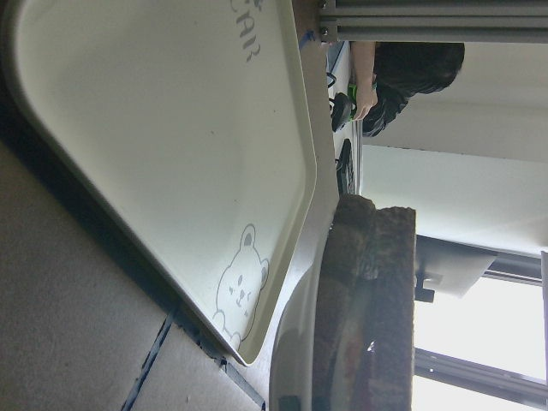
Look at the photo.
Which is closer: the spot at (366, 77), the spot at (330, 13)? It's the spot at (330, 13).
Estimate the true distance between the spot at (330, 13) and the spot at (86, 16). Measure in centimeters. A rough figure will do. Approximately 36 cm.
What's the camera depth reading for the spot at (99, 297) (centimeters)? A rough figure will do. Around 21 cm.
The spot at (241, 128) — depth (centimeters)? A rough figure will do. I'd say 33 cm.
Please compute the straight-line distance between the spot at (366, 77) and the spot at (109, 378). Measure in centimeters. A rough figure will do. Somewhere around 116 cm.
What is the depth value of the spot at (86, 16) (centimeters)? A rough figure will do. The depth is 17 cm.
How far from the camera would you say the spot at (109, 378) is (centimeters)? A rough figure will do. Around 23 cm.
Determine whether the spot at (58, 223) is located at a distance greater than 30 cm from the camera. no
